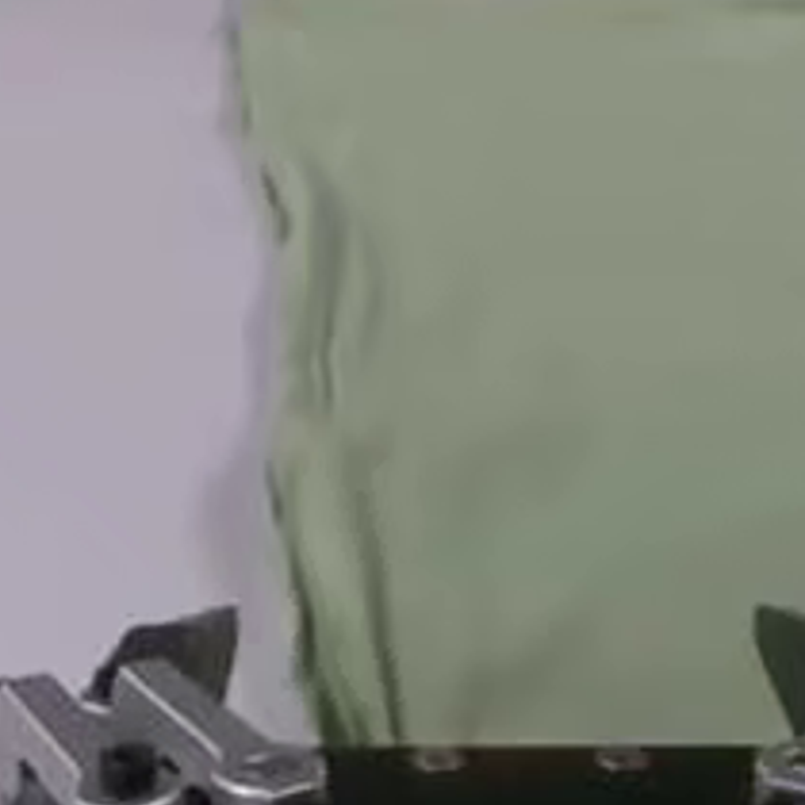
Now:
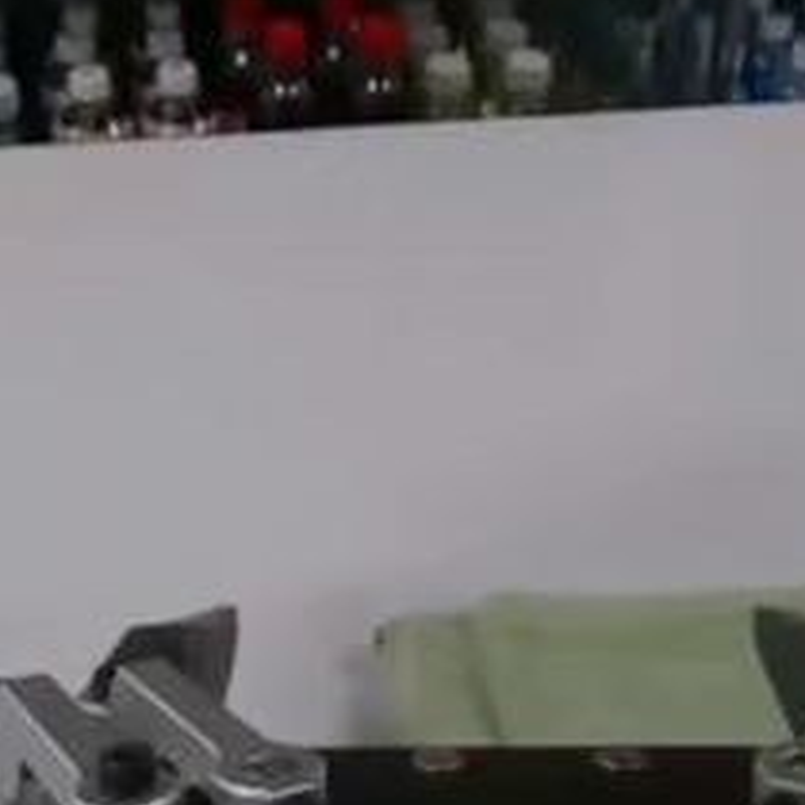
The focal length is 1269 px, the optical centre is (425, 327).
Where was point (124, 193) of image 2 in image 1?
[118, 7]
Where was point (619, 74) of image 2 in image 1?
hidden
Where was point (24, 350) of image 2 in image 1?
[27, 85]
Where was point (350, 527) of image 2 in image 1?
[215, 177]
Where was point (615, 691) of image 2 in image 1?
[355, 257]
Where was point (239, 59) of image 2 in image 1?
out of view
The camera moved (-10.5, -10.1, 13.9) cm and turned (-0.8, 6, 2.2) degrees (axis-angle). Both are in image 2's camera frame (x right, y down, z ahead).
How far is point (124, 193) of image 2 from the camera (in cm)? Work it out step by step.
Match in image 1: (118, 7)
Lens distortion: small
Without the rotation = (118, 7) rotated by (0.8, -6, -2.2) degrees = (-41, -8)
Disparity in y = -8 - 193 = -201 px
Pixels from centre = -8 - 327 = -335 px
Depth = (focal length * move down - pixels from centre * move ahead) / disparity = (1269 * (-10.1) - (-335) * 13.9) / (-201) = (-12816.9 - (-4656.5)) / (-201) = -8160.4 / (-201) = 40.6 cm
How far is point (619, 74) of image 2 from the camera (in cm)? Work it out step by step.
Match in image 1: hidden, so can't triangulate
Depth ~ 102.2 cm
